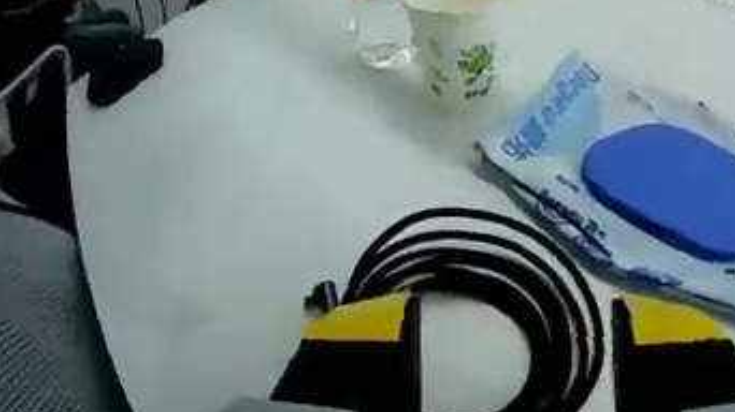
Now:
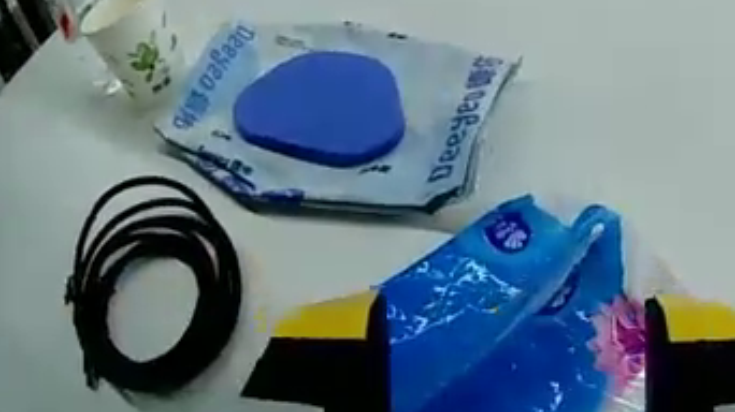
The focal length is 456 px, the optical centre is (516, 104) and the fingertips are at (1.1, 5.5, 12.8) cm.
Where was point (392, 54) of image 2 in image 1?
out of view
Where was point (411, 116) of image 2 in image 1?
out of view
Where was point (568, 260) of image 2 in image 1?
out of view
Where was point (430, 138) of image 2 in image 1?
out of view
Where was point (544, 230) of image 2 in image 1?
out of view
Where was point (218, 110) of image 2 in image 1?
[558, 151]
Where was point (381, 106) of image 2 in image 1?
out of view
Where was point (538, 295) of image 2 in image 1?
out of view
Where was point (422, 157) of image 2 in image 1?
out of view
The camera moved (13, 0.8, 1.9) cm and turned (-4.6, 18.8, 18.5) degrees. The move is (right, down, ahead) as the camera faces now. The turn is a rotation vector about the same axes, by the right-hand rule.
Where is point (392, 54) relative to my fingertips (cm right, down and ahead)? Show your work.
Same point in image 1: out of view, so can't triangulate
Depth by eye ≈ 26.7 cm
Right of the camera ≈ -7.5 cm
Down from the camera ≈ -3.0 cm
Offset = (right, down, depth) - fingertips = (-7.5, -3.0, 26.7) - (1.1, 5.5, 12.8) = (-8.6, -8.5, 13.9) cm
Between the fingers? no
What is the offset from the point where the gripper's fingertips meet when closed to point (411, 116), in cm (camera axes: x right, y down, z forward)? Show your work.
Same point in image 1: out of view, so can't triangulate
Depth by eye ≈ 23.6 cm
Right of the camera = (x - centre x) * depth / focal length = (411 - 516) * 23.6 / 456 = -5.4 cm
Down from the camera = (y - centre y) * depth / focal length = (116 - 104) * 23.6 / 456 = 0.6 cm
Offset = (right, down, depth) - fingertips = (-5.4, 0.6, 23.6) - (1.1, 5.5, 12.8) = (-6.5, -4.9, 10.8) cm
Between the fingers? no
